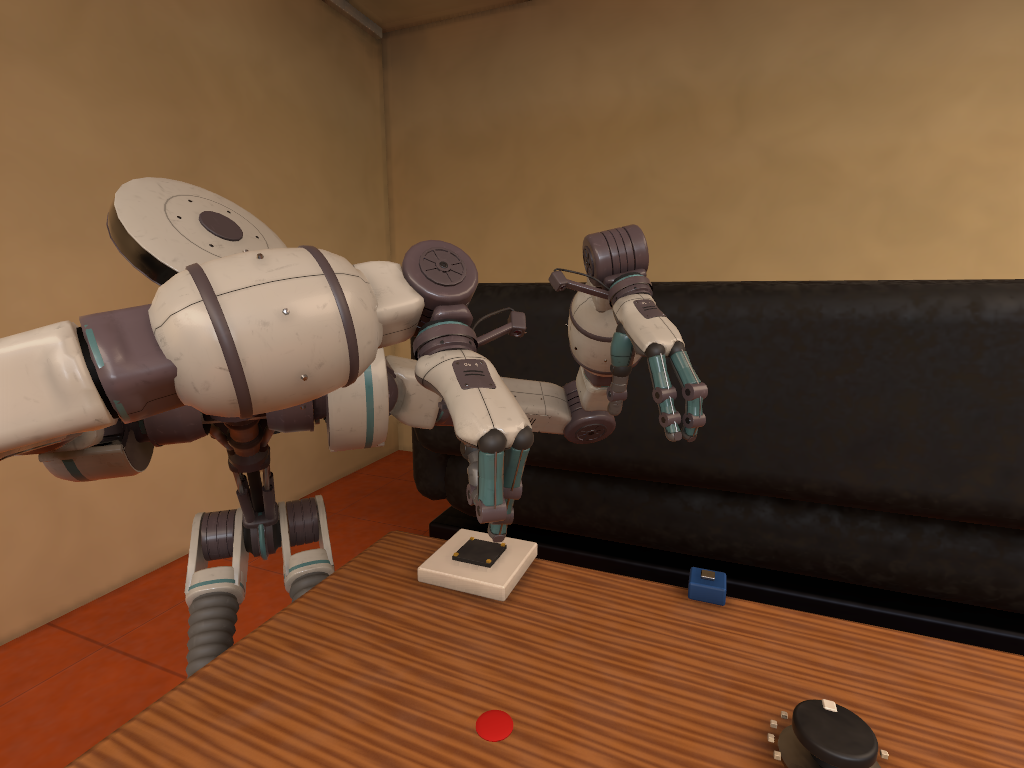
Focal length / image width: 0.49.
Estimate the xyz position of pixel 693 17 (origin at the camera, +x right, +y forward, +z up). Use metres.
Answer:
(1.007, 2.881, 2.034)

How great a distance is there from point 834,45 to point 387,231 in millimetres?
2881

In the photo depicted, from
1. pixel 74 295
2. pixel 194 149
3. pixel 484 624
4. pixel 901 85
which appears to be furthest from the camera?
pixel 901 85

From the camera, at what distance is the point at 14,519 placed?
73.82 inches

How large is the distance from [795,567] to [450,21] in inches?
145.10

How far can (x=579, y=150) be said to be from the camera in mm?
3228

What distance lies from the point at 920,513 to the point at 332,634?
68.00 inches

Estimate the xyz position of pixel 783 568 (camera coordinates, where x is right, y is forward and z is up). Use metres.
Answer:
(1.011, 1.934, -0.687)

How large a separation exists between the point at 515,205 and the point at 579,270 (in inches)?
24.28

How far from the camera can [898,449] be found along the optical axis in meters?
1.53

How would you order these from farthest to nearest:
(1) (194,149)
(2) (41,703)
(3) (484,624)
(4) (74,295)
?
(1) (194,149), (4) (74,295), (2) (41,703), (3) (484,624)

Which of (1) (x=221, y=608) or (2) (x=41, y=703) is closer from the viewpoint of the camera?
(1) (x=221, y=608)

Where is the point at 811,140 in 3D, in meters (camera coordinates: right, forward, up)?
(1.599, 2.771, 1.300)

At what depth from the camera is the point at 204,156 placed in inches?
96.72

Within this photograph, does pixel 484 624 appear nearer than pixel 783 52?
Yes

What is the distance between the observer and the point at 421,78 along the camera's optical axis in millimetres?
3539

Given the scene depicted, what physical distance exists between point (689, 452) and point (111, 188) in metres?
2.47

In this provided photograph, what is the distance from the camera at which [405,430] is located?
4.08 m

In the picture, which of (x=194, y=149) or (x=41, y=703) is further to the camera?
(x=194, y=149)

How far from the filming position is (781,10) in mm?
2726

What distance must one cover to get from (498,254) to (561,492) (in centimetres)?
194.6

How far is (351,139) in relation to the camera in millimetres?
3389

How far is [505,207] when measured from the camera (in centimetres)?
346.8
